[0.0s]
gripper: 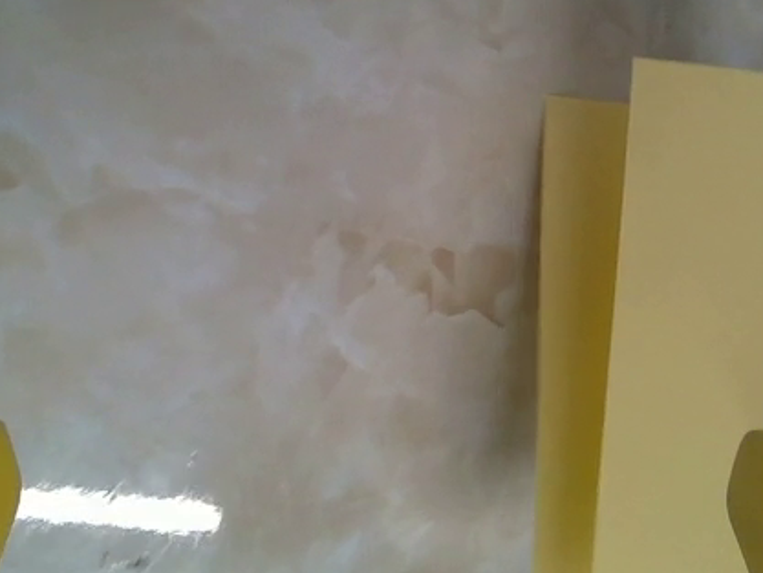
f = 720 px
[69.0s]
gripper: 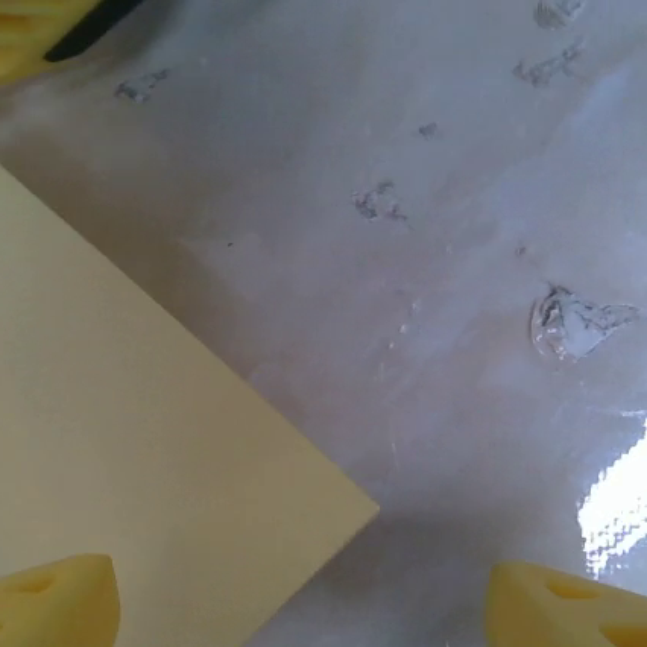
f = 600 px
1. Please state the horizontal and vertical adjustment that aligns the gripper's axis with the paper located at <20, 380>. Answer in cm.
left 5.0 cm, up 2.4 cm
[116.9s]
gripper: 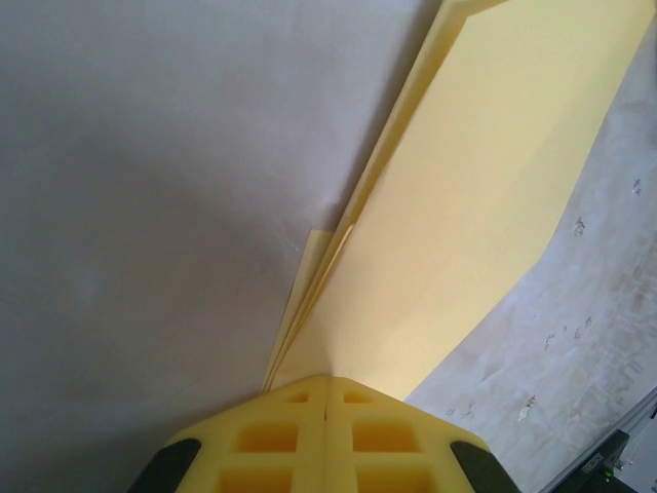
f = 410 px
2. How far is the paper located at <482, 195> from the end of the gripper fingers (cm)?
6.4 cm
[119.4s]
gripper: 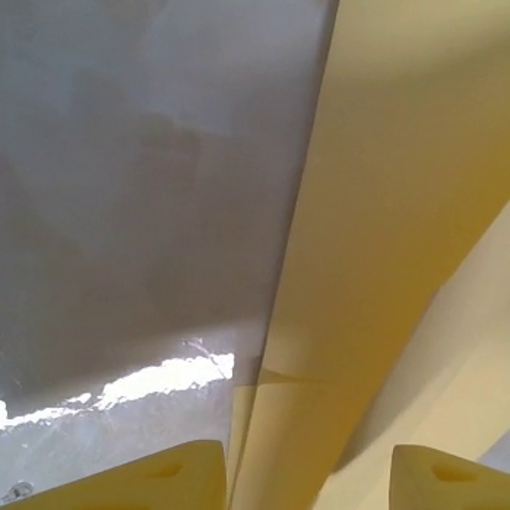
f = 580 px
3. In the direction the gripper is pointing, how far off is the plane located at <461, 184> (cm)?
5.3 cm
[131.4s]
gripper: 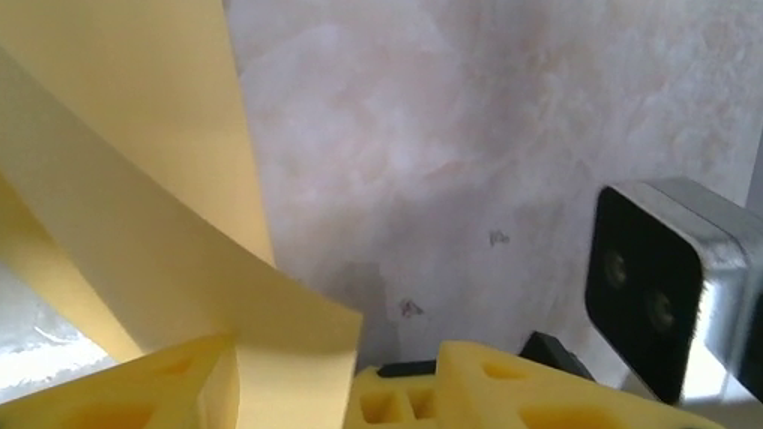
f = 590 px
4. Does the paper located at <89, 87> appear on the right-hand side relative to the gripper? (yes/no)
no
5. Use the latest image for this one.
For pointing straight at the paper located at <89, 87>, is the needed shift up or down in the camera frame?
up
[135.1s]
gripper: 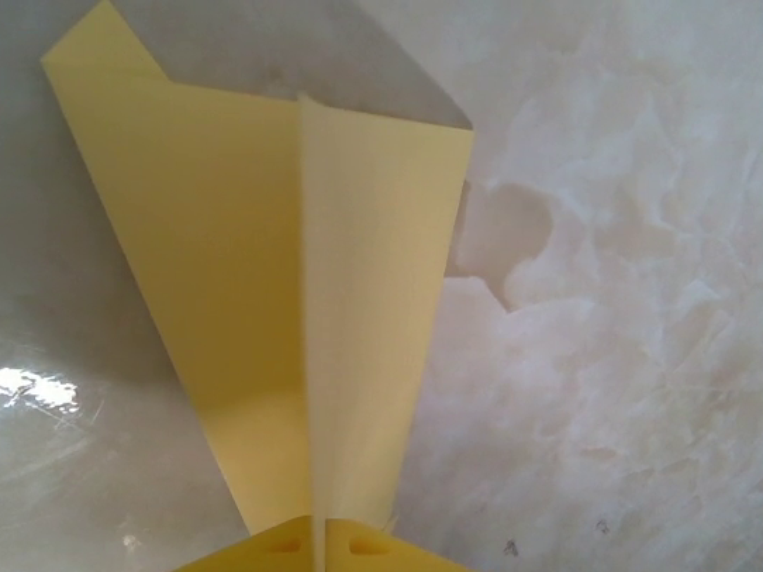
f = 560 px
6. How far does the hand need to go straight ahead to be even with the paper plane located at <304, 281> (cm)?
3.6 cm
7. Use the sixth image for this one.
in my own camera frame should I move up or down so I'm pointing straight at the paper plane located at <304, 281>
up
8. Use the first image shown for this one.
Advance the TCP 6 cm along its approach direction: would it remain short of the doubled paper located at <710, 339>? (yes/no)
yes
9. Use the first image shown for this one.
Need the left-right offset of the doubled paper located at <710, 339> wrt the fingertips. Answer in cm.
right 9.5 cm
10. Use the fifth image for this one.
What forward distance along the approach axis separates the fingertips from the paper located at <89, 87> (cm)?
3.5 cm
